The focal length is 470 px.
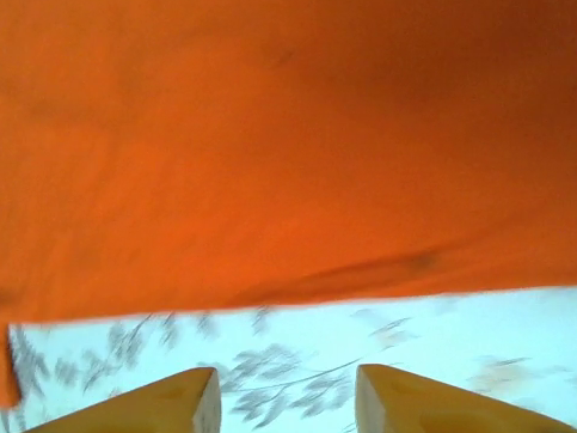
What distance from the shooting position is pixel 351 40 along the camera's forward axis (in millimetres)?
153

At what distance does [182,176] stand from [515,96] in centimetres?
12.8

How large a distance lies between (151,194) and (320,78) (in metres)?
0.093

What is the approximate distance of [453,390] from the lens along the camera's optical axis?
0.255 ft

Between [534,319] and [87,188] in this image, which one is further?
[87,188]

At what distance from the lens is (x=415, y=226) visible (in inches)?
6.22

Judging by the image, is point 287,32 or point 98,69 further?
point 98,69

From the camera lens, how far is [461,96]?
142 millimetres

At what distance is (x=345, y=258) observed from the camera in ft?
0.567

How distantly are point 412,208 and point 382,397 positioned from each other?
0.091 metres

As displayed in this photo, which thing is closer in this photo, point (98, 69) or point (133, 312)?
point (98, 69)

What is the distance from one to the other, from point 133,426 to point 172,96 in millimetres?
144

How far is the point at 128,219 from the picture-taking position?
8.54 inches

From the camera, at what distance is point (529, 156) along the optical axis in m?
0.138

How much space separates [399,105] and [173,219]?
0.108 meters

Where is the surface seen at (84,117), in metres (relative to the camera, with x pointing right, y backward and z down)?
(-0.095, -0.215, -0.046)

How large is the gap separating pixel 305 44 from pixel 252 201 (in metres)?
0.062

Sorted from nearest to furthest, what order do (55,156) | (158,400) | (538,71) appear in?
(158,400) < (538,71) < (55,156)

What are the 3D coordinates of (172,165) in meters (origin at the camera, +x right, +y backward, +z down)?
(-0.049, -0.197, -0.022)

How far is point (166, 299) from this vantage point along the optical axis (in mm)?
220

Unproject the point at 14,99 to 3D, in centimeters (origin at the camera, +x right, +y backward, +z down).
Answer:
(-14.2, -23.7, -6.0)

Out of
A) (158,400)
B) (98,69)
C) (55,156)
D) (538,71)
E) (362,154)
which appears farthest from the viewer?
(55,156)

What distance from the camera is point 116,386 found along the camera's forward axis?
0.255 meters
